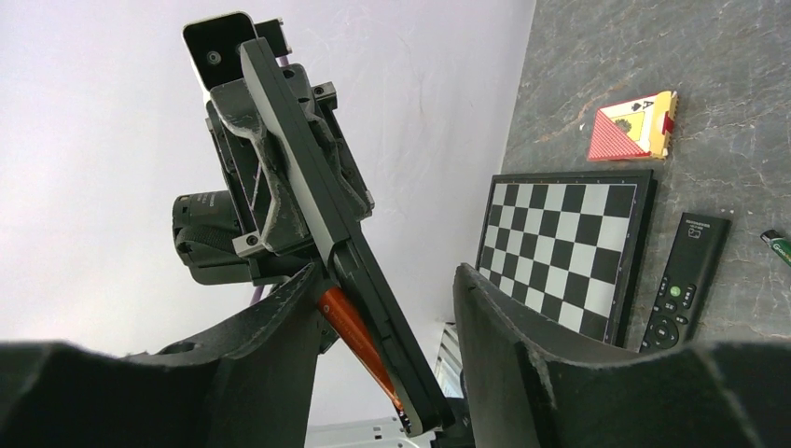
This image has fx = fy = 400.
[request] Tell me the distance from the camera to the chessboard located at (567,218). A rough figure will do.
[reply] 50 cm
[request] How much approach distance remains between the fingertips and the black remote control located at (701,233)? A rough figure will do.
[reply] 13 cm
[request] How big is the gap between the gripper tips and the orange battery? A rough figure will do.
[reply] 3 cm
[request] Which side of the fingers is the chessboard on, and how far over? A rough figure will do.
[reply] Right by 22 cm
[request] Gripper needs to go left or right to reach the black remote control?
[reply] Right
